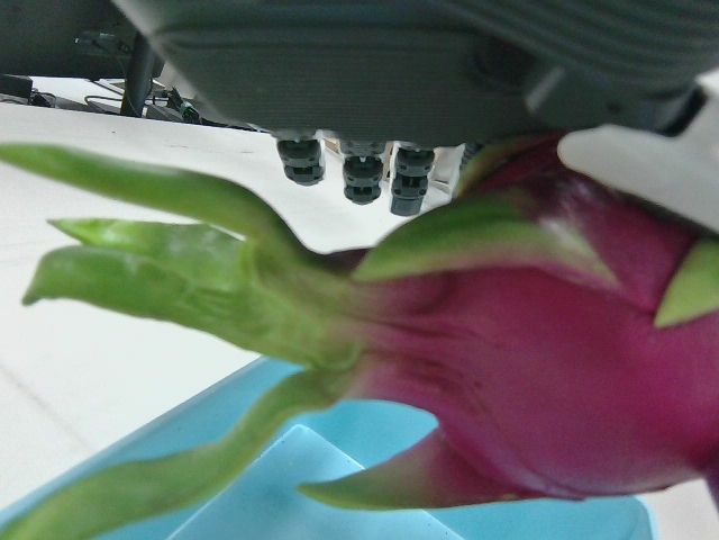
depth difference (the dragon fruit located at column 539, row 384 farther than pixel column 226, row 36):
1.2 in
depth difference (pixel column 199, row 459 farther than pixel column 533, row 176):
1.8 in
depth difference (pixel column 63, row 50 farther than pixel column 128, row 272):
31.1 in
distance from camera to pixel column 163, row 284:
4.8 in
